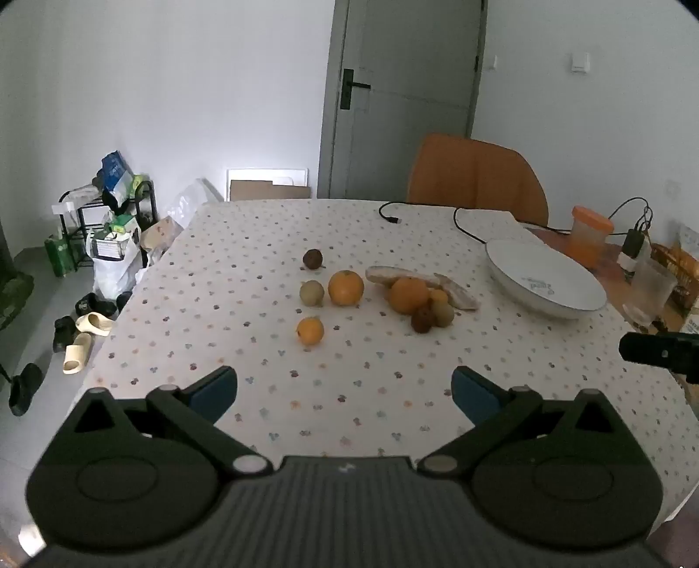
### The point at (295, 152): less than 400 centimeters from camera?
Yes

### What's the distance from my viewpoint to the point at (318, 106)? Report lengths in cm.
152.0 centimeters

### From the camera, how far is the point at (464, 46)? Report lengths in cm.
137.1 centimeters

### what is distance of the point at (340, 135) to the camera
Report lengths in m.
1.609 meters

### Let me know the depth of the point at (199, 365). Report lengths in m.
0.255 meters

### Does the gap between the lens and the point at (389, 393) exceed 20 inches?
No

